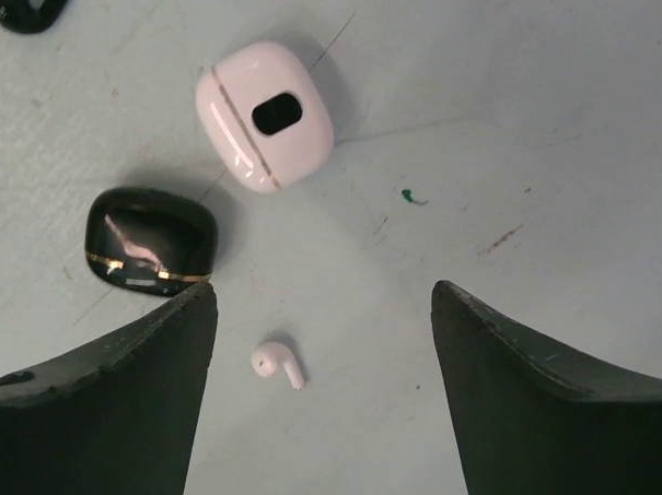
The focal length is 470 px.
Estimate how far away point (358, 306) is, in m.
0.223
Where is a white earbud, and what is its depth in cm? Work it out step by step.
Pixel: (273, 355)
Edge pixels: (254, 353), (300, 371)
Size in the image = √((300 − 254)² + (371 − 353)²) = 49 px
Physical size ≈ 2.4 cm
Distance = focal length × physical size ÷ size in the image = 470 × 2.4 ÷ 49 = 23.0 cm
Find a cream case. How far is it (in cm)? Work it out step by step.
Pixel: (263, 113)
Edge pixels: (230, 55), (299, 179)
Size in the image = √((299 − 230)² + (179 − 55)²) = 142 px
Physical size ≈ 5.2 cm
Distance = focal length × physical size ÷ size in the image = 470 × 5.2 ÷ 142 = 17.2 cm
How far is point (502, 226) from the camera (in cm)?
21.2
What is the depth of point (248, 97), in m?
0.171
